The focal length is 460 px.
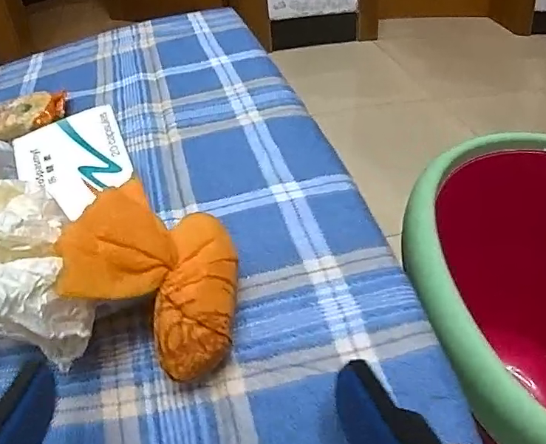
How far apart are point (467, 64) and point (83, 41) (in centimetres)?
155.4

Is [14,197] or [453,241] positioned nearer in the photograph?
[14,197]

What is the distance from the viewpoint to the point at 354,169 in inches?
43.63

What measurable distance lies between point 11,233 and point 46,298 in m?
0.022

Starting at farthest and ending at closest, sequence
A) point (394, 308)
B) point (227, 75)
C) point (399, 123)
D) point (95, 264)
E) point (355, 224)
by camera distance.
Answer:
1. point (399, 123)
2. point (227, 75)
3. point (355, 224)
4. point (394, 308)
5. point (95, 264)

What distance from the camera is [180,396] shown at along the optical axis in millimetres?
142

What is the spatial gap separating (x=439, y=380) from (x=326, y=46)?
1671 mm

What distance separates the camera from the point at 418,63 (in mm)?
1537

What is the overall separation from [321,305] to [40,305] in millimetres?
99

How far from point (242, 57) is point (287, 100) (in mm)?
71

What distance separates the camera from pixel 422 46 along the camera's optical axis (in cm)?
165.1

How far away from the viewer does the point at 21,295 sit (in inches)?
4.30

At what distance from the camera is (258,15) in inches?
59.23

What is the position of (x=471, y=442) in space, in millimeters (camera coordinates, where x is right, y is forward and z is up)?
(68, 126, -70)

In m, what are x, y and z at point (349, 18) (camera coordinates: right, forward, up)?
(0.317, 1.601, 0.774)

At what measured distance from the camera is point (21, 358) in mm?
151

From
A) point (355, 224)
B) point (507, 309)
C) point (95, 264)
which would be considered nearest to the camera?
point (95, 264)

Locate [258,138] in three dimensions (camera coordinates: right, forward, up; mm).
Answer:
(-7, 241, 45)

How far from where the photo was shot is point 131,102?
28.0 cm

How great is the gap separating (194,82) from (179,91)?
14 millimetres

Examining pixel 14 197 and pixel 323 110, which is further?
pixel 323 110

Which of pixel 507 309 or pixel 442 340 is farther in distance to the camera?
pixel 507 309

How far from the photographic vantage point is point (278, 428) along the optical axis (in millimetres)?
134
